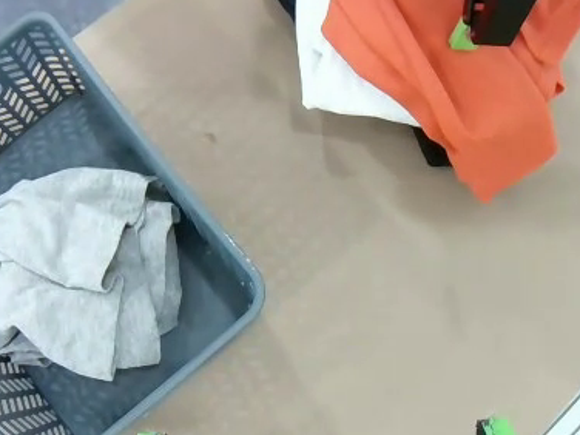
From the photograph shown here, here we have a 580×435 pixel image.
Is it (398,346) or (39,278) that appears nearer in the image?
(39,278)

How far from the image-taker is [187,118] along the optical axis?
1.687 feet

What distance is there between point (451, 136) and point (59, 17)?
151.0 cm

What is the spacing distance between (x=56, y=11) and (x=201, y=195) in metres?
1.38

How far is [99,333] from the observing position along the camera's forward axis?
38.7cm

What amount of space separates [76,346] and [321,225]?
0.23m

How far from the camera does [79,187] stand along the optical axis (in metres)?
0.42

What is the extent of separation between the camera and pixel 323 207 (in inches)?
19.50

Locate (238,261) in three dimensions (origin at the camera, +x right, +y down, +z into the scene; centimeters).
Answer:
(-3.4, 2.9, 36.7)

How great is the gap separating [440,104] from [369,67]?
6.0 cm

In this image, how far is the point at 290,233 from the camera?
49.0 cm

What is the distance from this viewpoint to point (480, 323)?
1.553 feet

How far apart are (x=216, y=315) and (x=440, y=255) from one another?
0.671 feet

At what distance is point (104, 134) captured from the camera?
1.660 feet

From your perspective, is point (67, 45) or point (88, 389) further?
point (88, 389)

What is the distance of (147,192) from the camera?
446 mm

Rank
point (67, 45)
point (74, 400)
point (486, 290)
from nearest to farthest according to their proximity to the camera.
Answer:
point (67, 45), point (74, 400), point (486, 290)

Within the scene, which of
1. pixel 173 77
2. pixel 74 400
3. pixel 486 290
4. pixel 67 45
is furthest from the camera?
pixel 173 77

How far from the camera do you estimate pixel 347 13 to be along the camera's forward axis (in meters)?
0.40

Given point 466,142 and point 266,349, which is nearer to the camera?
point 466,142

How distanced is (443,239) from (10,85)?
41.0cm

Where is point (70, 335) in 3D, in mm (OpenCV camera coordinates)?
(-162, 84, 381)

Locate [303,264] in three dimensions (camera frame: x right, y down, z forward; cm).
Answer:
(1.1, 4.1, 48.3)
